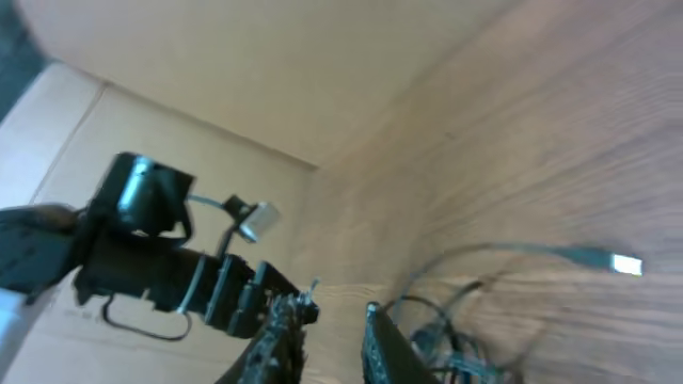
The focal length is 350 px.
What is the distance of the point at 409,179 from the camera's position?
579mm

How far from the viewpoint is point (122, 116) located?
3.234 feet

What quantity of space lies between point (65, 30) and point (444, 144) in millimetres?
847

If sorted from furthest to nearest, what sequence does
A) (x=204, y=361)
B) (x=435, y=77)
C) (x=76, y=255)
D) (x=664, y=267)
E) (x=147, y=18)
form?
1. (x=204, y=361)
2. (x=147, y=18)
3. (x=435, y=77)
4. (x=76, y=255)
5. (x=664, y=267)

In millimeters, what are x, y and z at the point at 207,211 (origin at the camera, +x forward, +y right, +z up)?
(1011, -383, -63)

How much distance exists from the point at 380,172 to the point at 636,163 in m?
0.444

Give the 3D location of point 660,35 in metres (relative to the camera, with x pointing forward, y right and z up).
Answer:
(0.286, 0.266, 0.128)

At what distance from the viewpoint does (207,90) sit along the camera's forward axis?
0.846 m

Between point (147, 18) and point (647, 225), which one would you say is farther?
point (147, 18)

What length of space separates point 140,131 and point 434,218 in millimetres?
896

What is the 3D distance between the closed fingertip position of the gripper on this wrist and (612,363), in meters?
0.262

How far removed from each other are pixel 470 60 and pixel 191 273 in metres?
0.480

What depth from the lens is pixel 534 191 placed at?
34.9cm

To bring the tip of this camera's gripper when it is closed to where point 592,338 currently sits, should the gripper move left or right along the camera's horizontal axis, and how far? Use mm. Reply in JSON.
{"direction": "right", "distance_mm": 193}

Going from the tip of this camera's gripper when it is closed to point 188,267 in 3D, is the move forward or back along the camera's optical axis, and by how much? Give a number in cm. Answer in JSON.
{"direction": "forward", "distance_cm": 22.5}

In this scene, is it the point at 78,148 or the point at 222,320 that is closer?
the point at 222,320

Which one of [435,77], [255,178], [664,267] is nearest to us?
[664,267]

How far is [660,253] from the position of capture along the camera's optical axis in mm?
240

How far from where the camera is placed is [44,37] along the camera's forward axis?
80.6cm

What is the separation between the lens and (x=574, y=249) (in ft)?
0.965

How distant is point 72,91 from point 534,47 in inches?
44.27

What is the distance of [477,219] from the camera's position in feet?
1.337

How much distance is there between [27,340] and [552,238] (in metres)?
1.050

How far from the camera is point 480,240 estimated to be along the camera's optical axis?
1.293ft

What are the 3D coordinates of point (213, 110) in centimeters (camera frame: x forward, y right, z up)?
(92.3, -33.3, 21.3)

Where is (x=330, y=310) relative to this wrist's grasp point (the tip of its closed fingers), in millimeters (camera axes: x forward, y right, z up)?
(602, -17, -208)

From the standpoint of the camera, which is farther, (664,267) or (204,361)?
(204,361)
